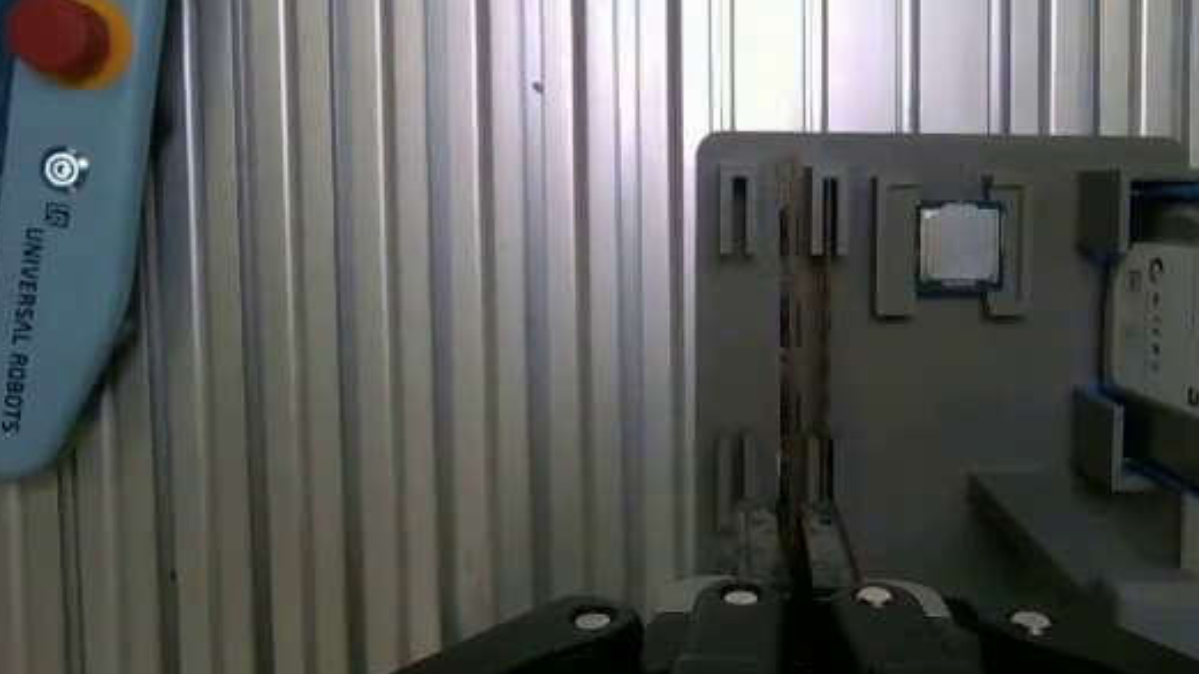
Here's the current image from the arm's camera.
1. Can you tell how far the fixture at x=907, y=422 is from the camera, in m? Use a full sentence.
From the viewpoint of this photo, the fixture at x=907, y=422 is 0.381 metres away.
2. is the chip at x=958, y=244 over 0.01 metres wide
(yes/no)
yes
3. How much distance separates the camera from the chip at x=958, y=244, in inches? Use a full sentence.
The z-distance from the camera to the chip at x=958, y=244 is 14.4 inches.
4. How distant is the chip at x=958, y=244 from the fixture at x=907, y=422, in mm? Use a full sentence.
Taking depth into account, the fixture at x=907, y=422 and the chip at x=958, y=244 are 78 millimetres apart.
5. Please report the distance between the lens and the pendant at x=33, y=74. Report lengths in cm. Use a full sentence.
From the viewpoint of this photo, the pendant at x=33, y=74 is 33.9 centimetres away.
